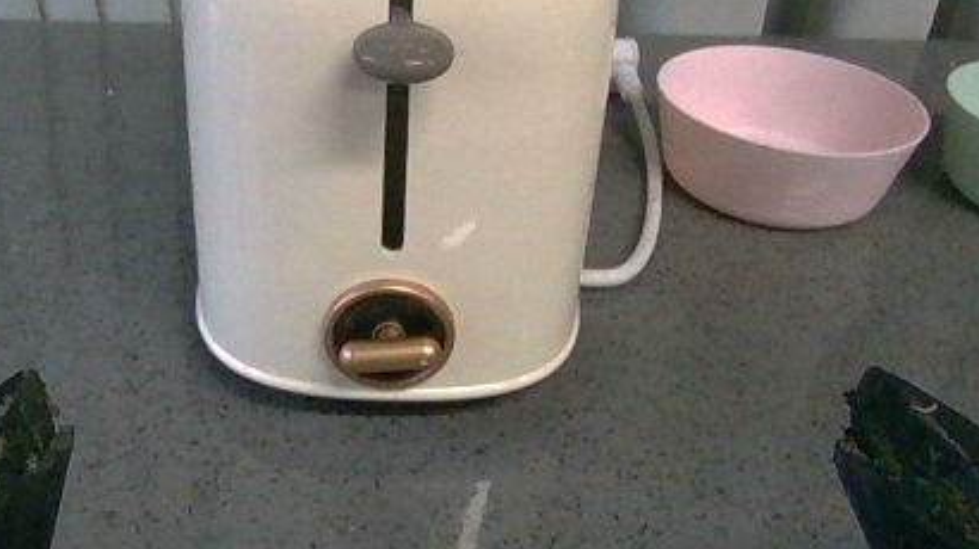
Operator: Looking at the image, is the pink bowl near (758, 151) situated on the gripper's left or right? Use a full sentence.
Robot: Compared with the jaws, the pink bowl near (758, 151) is off to the right.
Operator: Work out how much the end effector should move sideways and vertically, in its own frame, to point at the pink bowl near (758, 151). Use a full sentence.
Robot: It's 157mm to the right and 112mm down in the gripper's frame.
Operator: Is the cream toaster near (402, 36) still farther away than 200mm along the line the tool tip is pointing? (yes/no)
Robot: No.
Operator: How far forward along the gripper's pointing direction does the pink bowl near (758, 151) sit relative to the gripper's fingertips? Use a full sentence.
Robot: The along-axis distance from the fingertips to the pink bowl near (758, 151) works out to 263mm.
